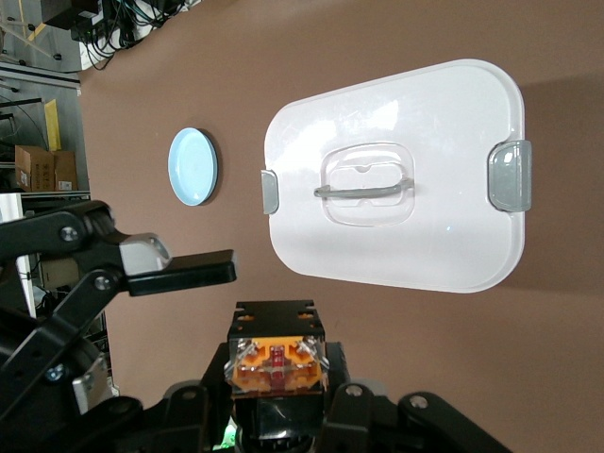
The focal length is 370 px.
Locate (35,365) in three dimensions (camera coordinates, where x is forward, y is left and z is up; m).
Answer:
(0.173, 0.129, -0.066)

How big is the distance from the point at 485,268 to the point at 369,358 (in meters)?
0.34

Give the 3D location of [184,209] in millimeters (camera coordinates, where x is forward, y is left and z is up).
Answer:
(941, 309, 49)

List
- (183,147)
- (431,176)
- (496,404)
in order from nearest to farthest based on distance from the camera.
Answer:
(431,176) < (496,404) < (183,147)

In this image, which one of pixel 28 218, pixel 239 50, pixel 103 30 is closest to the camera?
pixel 28 218

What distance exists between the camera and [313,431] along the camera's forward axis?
0.13m

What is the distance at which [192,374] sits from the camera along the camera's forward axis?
1005 millimetres

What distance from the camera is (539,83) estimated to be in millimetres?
440

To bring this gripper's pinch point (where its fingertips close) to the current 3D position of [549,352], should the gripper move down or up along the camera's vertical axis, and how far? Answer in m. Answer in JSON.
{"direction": "down", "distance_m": 0.100}

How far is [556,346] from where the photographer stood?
0.46 m

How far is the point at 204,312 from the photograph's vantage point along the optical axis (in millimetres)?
936

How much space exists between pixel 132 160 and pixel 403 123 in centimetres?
93.0

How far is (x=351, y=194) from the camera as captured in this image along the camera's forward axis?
44.1cm

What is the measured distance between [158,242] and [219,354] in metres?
0.08

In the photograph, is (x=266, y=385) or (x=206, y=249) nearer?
(x=266, y=385)

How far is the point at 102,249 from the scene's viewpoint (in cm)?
18.1

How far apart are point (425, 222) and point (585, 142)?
218mm

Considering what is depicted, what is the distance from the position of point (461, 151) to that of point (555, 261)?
21.5 cm

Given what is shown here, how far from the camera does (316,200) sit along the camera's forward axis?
1.567 feet

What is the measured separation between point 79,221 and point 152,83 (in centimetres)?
93.2

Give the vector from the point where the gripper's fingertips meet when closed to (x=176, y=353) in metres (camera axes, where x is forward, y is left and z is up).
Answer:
(0.884, 0.359, -0.302)

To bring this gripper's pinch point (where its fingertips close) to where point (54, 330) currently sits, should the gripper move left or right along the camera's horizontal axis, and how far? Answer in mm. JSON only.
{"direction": "left", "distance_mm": 116}

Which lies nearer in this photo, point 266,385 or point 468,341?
point 266,385

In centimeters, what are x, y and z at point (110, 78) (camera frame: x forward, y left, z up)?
(111.4, 59.5, 46.0)

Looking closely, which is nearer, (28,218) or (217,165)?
(28,218)

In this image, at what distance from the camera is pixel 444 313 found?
1.791 ft

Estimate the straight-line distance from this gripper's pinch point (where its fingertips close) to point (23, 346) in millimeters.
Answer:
127
